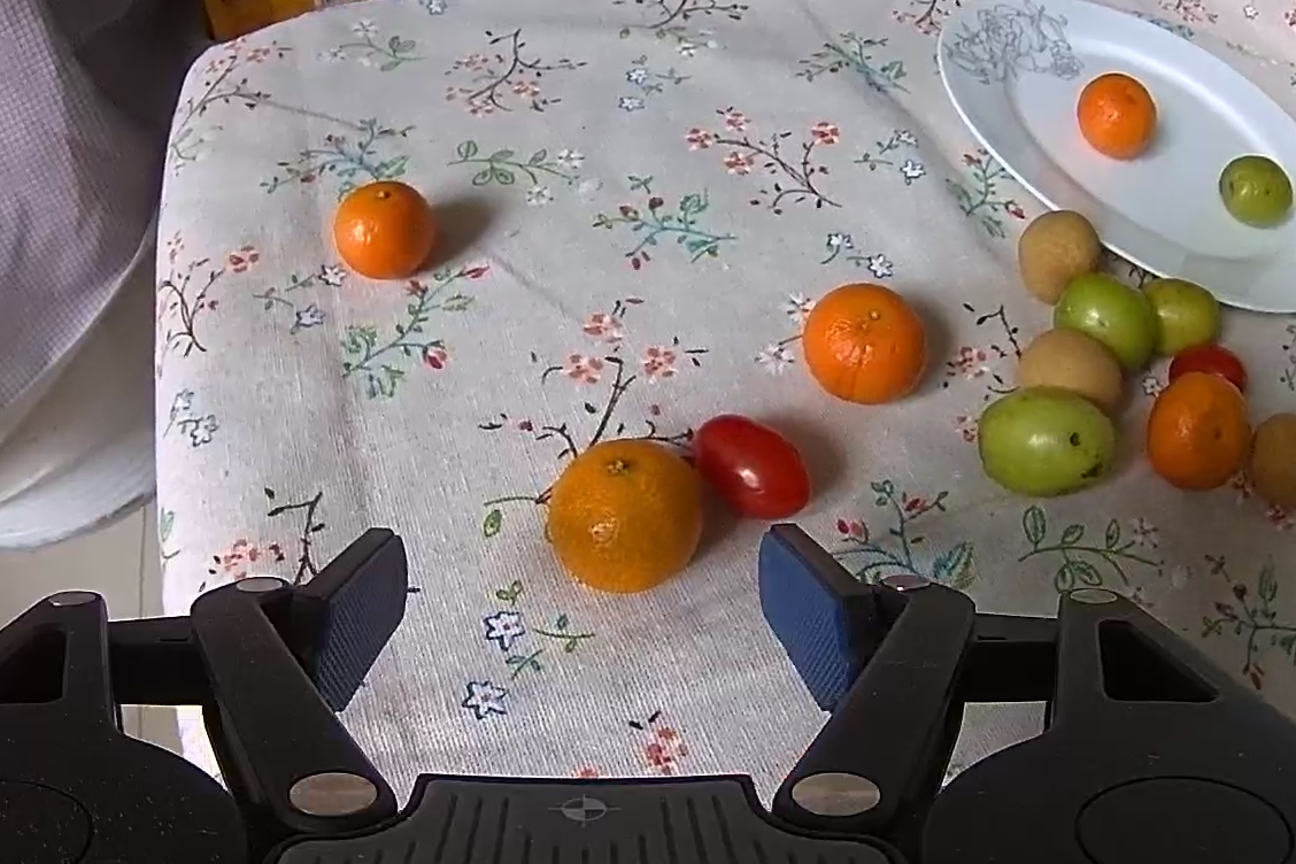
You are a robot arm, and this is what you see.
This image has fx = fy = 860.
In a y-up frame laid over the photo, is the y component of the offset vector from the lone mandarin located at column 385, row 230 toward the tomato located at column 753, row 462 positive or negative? negative
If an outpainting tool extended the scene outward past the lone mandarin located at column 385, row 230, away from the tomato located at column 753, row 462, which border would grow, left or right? left
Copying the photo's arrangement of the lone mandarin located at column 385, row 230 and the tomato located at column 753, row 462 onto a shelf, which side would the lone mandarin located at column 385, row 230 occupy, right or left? left
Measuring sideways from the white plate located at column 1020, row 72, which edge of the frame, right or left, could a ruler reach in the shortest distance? right
